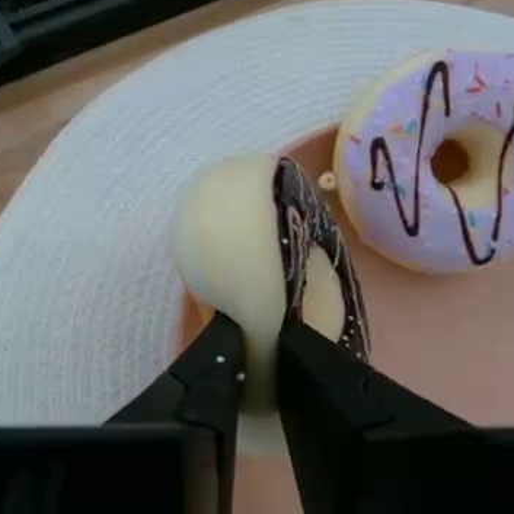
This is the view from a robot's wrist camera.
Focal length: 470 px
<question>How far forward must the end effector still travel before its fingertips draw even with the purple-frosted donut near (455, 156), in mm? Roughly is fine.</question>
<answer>approximately 77 mm</answer>
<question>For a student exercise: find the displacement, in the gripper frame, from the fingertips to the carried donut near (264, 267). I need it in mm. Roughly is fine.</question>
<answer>right by 0 mm, then up by 20 mm, then back by 5 mm</answer>
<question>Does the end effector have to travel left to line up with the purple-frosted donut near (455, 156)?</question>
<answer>no</answer>
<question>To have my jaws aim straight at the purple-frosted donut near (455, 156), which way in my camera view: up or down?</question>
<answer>up</answer>
